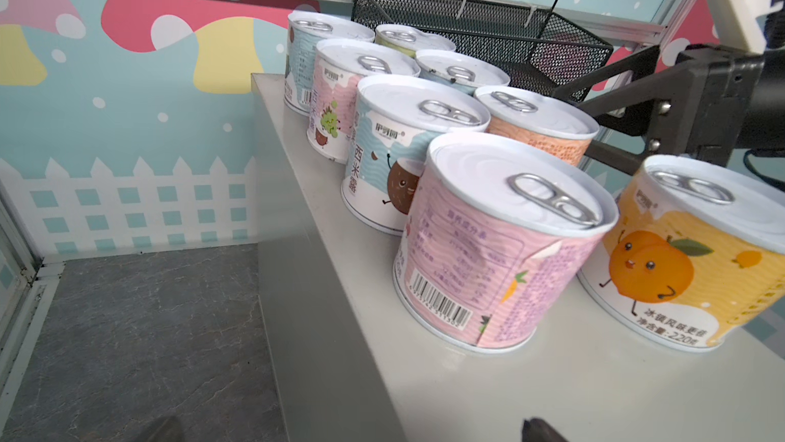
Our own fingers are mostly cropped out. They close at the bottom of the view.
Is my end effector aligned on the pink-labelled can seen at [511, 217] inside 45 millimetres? Nope
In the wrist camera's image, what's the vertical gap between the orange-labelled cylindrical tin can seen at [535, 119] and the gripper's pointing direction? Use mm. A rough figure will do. Just 59 millimetres up.
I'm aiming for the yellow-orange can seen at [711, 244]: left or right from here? Looks like right.
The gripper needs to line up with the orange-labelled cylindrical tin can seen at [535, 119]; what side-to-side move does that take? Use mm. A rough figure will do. Should be 110 millimetres right.
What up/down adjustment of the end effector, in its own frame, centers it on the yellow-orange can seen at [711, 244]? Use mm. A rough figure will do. 26 millimetres up in the tool frame.
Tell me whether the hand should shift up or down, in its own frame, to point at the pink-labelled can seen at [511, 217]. It's up in the gripper's frame.
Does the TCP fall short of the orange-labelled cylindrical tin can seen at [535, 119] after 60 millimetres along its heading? Yep
